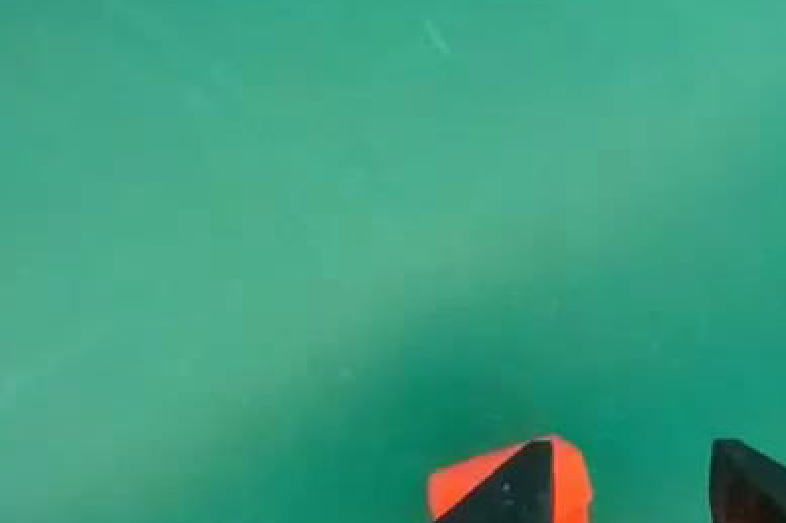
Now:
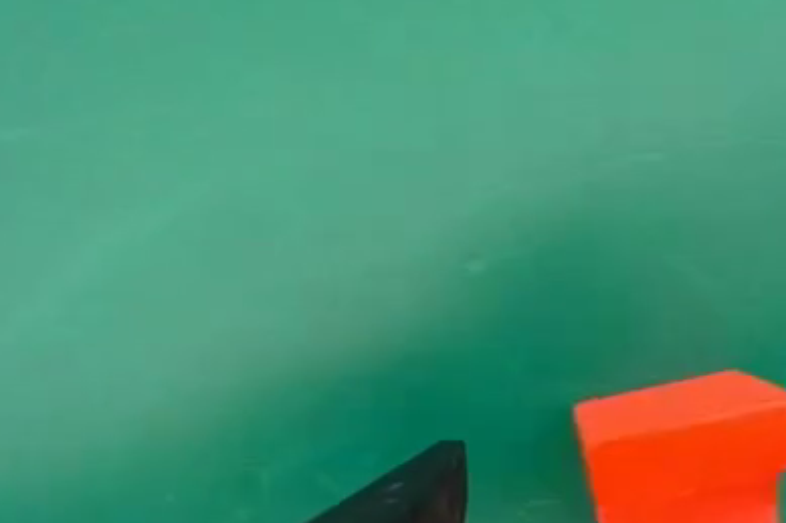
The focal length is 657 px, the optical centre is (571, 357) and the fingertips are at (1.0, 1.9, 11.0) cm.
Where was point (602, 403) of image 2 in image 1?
[449, 472]
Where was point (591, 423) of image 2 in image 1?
[437, 487]
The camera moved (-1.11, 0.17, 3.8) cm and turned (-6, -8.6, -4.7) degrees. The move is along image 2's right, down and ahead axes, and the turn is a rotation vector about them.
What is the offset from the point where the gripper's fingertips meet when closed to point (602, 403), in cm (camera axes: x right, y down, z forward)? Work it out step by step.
In image 1: (449, 472)
Lens distortion: small
Corrected for the turn = (449, 472) rotated by (6, 8.6, 4.7) degrees = (544, 395)
Parallax in x = 544 − 602 = -58 px
Pixels from centre = 544 − 571 = -27 px
Depth = (focal length × move right − pixels from centre × move ahead) ÷ parallax = (657 × (-1.11) − (-27) × 3.8) ÷ (-58) = (-729.27 − (-102.6)) ÷ (-58) = -626.67 ÷ (-58) = 10.8 cm
Right of the camera = (x − centre x) × depth ÷ focal length = (602 − 571) × 10.8 ÷ 657 = 0.5 cm
Down from the camera = (y − centre y) × depth ÷ focal length = (403 − 357) × 10.8 ÷ 657 = 0.8 cm
From the fingertips = (right, down, depth) − fingertips = (0.5, 0.8, 10.8) − (1.0, 1.9, 11.0) = (-0.5, -1.1, -0.2) cm
Would the fingertips close on that exact spot? maybe
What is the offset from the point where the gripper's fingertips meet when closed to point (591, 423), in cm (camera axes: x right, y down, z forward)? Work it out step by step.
In image 1: (437, 487)
Lens distortion: small
Corrected for the turn = (437, 487) rotated by (6, 8.6, 4.7) degrees = (532, 408)
Parallax in x = 532 − 591 = -59 px
Pixels from centre = 532 − 571 = -39 px
Depth = (focal length × move right − pixels from centre × move ahead) ÷ parallax = (657 × (-1.11) − (-39) × 3.8) ÷ (-59) = (-729.27 − (-148.2)) ÷ (-59) = -581.07 ÷ (-59) = 9.8 cm
Right of the camera = (x − centre x) × depth ÷ focal length = (591 − 571) × 9.8 ÷ 657 = 0.3 cm
Down from the camera = (y − centre y) × depth ÷ focal length = (423 − 357) × 9.8 ÷ 657 = 1.0 cm
From the fingertips = (right, down, depth) − fingertips = (0.3, 1.0, 9.8) − (1.0, 1.9, 11.0) = (-0.7, -0.9, -1.2) cm
Would the fingertips close on that exact spot? maybe
